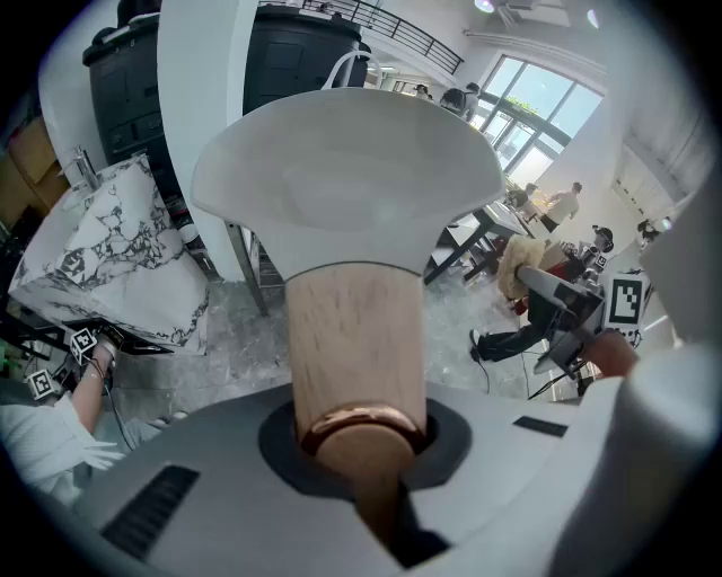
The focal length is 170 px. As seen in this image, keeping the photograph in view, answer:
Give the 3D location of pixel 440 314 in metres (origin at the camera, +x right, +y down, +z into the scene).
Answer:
(0.679, 0.233, 1.369)

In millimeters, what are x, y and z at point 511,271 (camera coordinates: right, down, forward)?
(216, -24, 197)

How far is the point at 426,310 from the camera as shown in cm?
133.5

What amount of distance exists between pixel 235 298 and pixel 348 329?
112.4 cm

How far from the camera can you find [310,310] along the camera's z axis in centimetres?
6.2

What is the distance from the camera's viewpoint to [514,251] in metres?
0.19

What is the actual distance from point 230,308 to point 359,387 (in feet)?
3.65

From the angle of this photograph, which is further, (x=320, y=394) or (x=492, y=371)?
(x=492, y=371)

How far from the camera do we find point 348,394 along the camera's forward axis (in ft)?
0.17

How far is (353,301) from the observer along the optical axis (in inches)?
2.39

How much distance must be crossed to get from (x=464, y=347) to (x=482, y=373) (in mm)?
315

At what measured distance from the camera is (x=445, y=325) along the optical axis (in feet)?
4.38

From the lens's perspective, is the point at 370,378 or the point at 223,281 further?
the point at 223,281

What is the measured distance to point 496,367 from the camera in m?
1.32

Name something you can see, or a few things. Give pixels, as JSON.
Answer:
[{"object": "pan", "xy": [351, 170]}]

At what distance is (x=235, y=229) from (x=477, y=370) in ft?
6.01

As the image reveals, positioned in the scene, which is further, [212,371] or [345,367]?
[212,371]

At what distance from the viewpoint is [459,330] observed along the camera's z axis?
1366 mm
